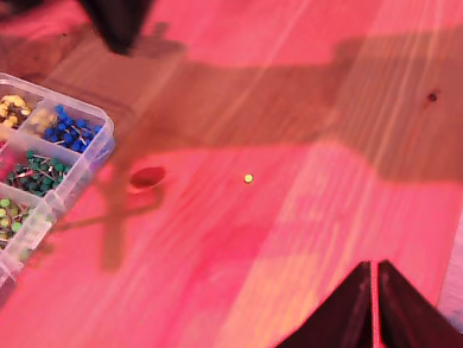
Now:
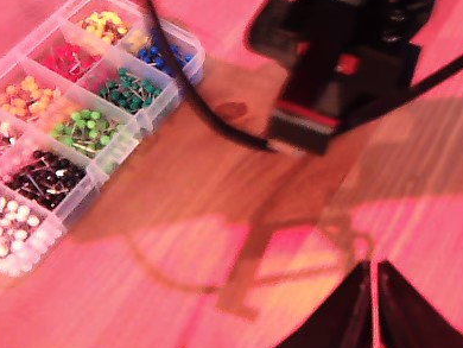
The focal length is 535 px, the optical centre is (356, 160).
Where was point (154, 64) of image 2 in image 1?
[62, 142]
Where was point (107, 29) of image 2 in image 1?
[10, 113]
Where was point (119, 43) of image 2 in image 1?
[23, 125]
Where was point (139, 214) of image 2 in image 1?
[61, 297]
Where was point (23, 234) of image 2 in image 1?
out of view
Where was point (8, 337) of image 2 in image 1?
out of view
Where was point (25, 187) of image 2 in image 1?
out of view
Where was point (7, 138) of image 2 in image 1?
out of view
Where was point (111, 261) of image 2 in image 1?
out of view
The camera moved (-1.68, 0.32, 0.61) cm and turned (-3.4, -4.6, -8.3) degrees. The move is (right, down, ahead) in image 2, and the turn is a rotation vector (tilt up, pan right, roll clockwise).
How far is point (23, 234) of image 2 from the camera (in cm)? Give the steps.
Same point in image 1: out of view, so can't triangulate
Estimated depth ~ 20.4 cm
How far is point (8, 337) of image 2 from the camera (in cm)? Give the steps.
Same point in image 1: out of view, so can't triangulate
Estimated depth ~ 19.6 cm
